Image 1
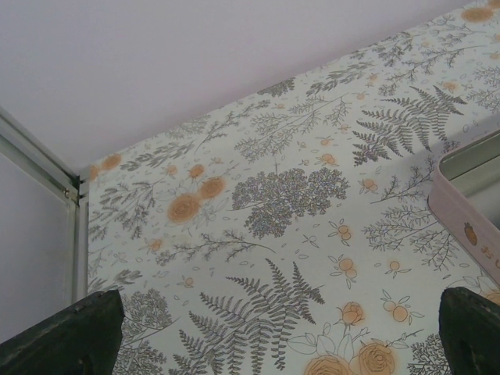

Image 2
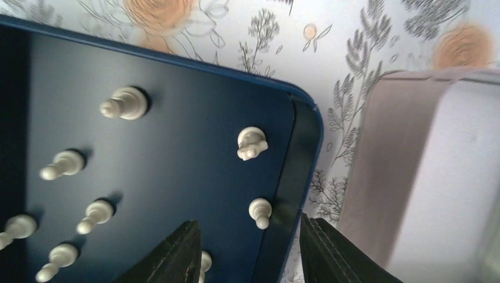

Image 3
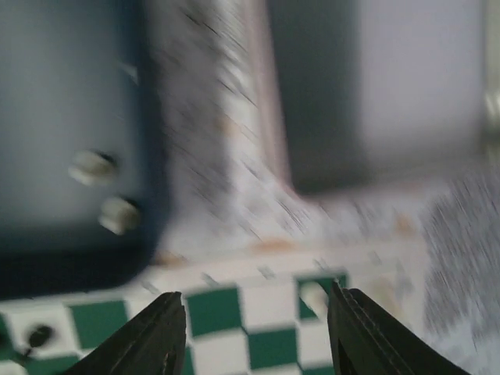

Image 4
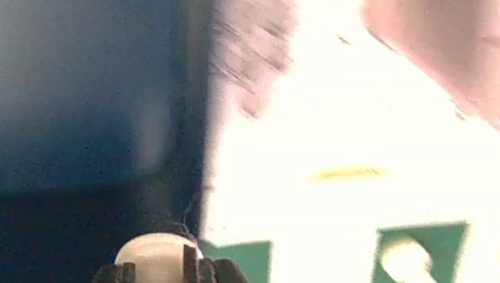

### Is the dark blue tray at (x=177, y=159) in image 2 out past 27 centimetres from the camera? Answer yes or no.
No.

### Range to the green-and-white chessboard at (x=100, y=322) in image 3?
Approximately 21.7 centimetres.

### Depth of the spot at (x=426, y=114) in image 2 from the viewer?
11.6 centimetres or so.

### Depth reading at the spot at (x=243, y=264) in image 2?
Roughly 18.8 centimetres from the viewpoint.

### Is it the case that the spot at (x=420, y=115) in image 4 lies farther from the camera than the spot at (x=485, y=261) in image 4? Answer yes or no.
No.

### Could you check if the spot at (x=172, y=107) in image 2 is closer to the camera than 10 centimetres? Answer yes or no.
No.

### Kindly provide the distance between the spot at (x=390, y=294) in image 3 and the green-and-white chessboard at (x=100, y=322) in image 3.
My estimate is 19.8 centimetres.

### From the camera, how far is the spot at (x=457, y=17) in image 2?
It's 15.7 centimetres away.

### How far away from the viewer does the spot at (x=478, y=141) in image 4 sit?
Somewhere near 21.7 centimetres.

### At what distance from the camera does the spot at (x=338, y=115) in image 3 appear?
I'd say 19.9 centimetres.

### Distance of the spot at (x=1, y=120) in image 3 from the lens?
It's roughly 18.1 centimetres from the lens.

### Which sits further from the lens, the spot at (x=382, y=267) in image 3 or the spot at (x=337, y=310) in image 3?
the spot at (x=382, y=267) in image 3

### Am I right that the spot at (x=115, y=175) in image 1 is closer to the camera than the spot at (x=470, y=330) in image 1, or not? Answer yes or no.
No.

